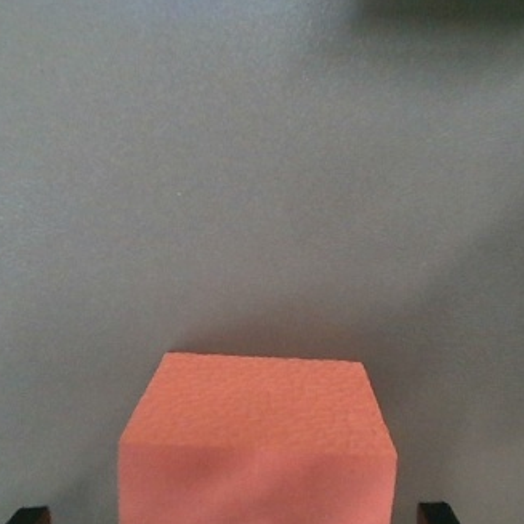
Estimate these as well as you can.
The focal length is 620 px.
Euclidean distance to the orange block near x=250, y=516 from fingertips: 45 millimeters
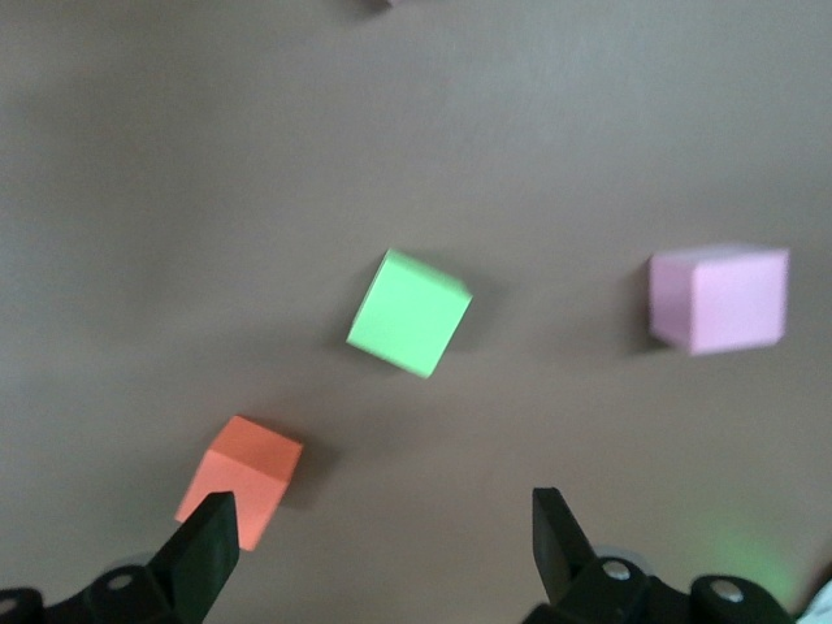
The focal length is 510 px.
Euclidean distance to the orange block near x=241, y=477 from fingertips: 201 millimeters
